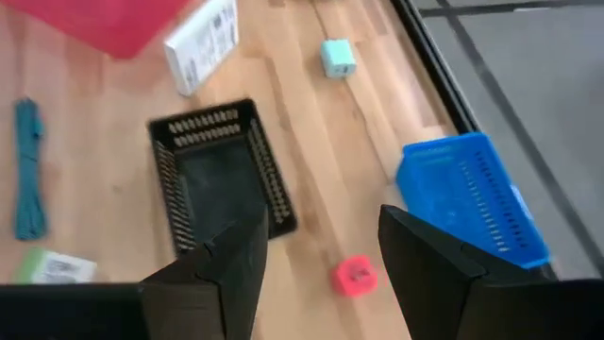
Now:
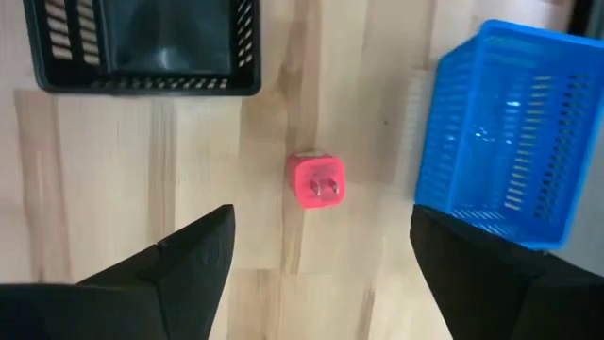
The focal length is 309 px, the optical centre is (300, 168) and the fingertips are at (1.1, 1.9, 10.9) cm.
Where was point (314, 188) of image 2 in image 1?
[354, 279]
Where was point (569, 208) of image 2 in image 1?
[532, 230]
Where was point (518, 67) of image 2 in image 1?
[445, 162]
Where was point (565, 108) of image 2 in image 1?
[486, 171]
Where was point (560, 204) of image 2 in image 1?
[525, 230]
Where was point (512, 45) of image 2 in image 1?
[431, 152]
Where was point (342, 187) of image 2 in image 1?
[372, 272]
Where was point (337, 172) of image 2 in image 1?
[365, 264]
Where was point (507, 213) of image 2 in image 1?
[504, 255]
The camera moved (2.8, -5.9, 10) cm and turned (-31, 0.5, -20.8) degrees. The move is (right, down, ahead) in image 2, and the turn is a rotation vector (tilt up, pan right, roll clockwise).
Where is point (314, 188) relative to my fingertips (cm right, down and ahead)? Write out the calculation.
Match in image 1: (354, 279)
Lens distortion: small
With the camera's turn undone = (354, 279) rotated by (31, -0.5, 20.8) degrees = (337, 121)
Disparity in y = 121 - 188 = -67 px
Pixels from centre = 121 - 168 = -47 px
Depth = (focal length * move down - pixels from centre * move ahead) / disparity = (309 * (-5.9) - (-47) * 10) / (-67) = (-1823.1 - (-470)) / (-67) = -1353.1 / (-67) = 20.2 cm
Right of the camera = (x - centre x) * depth / focal length = (314 - 300) * 20.2 / 309 = 0.9 cm
Down from the camera = (y - centre y) * depth / focal length = (188 - 168) * 20.2 / 309 = 1.3 cm
Offset = (right, down, depth) - fingertips = (0.9, 1.3, 20.2) - (1.1, 1.9, 10.9) = (-0.2, -0.6, 9.3) cm
Between the fingers? no
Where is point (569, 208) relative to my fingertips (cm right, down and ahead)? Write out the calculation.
Match in image 1: (532, 230)
Lens distortion: small
With the camera's turn undone = (532, 230) rotated by (31, -0.5, 20.8) degrees = (515, 140)
Disparity in y = 140 - 208 = -68 px
Pixels from centre = 140 - 168 = -28 px
Depth = (focal length * move down - pixels from centre * move ahead) / disparity = (309 * (-5.9) - (-28) * 10) / (-68) = (-1823.1 - (-280)) / (-68) = -1543.1 / (-68) = 22.7 cm
Right of the camera ≈ 20.2 cm
Down from the camera ≈ 3.0 cm
Offset = (right, down, depth) - fingertips = (20.2, 3.0, 22.7) - (1.1, 1.9, 10.9) = (19.1, 1.1, 11.8) cm
Between the fingers? no
